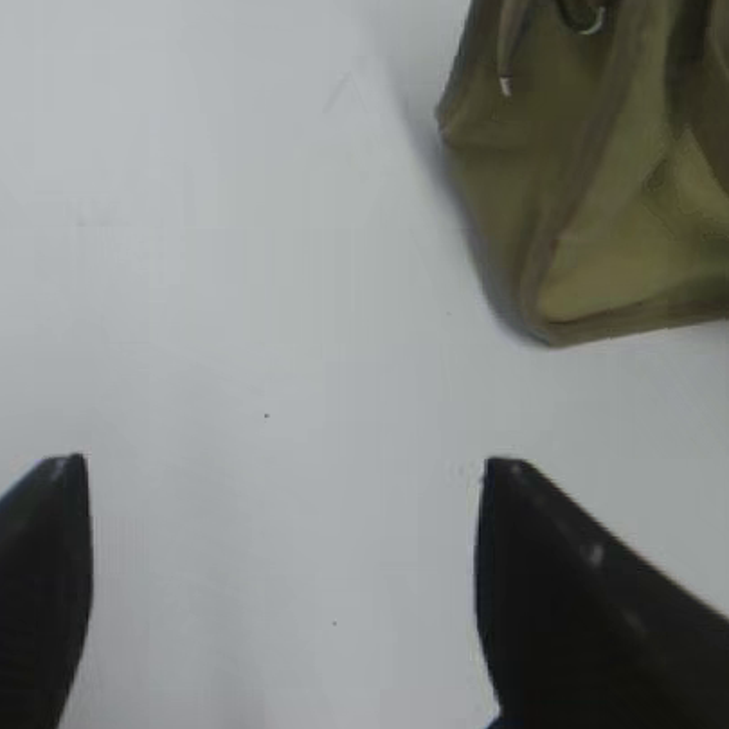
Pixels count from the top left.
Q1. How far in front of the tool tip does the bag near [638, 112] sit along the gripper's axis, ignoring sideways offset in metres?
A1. 0.236 m or so.

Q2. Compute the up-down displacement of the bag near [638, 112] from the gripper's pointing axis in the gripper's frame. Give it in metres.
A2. Looks like 0.018 m up.

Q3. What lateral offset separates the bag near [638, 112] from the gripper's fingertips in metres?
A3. Should be 0.135 m to the right.

